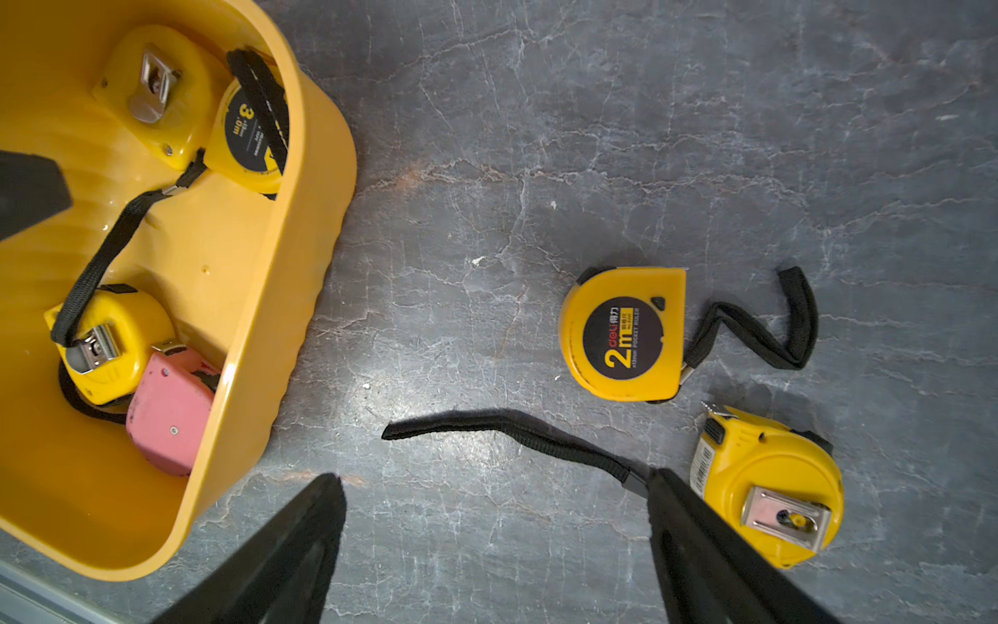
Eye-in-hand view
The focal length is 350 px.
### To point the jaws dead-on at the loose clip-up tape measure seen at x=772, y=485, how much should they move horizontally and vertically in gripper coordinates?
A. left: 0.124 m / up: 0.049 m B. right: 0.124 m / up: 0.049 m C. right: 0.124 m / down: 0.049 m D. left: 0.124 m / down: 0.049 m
C.

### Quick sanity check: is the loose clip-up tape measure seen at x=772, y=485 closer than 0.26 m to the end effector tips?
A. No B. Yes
B.

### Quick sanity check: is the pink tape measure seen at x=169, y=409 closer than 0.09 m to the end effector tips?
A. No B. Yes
A.

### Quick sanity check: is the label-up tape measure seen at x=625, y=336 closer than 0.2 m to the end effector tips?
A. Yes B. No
A.

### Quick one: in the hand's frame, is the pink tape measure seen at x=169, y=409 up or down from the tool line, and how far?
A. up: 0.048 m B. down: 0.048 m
B.

